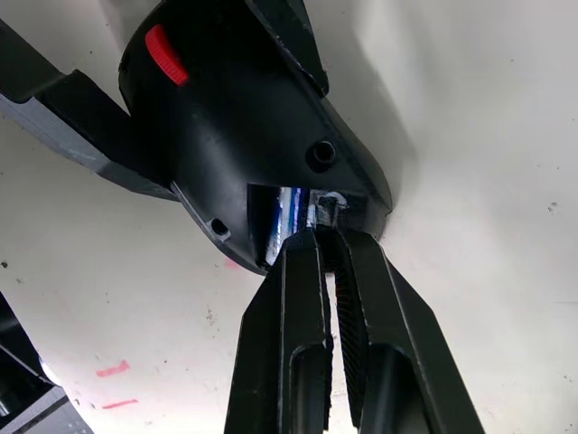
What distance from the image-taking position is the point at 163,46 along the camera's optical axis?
0.10 metres

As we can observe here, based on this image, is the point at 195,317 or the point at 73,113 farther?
the point at 195,317

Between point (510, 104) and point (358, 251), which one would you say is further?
point (510, 104)

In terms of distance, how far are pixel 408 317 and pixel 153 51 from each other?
3.92 inches

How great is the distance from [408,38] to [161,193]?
0.10 metres

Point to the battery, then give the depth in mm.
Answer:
[289,212], 111 mm

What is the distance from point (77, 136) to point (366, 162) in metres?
0.09

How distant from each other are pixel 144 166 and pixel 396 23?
93 mm

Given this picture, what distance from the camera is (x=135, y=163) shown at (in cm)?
11.3

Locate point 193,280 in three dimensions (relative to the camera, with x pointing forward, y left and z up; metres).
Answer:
(0.155, 0.041, -0.030)

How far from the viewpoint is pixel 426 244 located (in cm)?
13.0

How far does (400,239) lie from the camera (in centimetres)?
13.1

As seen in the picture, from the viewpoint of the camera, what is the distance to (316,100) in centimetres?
9.9

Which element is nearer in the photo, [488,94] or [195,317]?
[488,94]

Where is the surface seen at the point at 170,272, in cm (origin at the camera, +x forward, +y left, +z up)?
(15.6, 5.2, -2.7)

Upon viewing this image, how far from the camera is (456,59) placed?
0.11 meters

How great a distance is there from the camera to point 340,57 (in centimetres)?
11.6

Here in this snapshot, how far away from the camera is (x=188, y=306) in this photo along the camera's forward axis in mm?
162
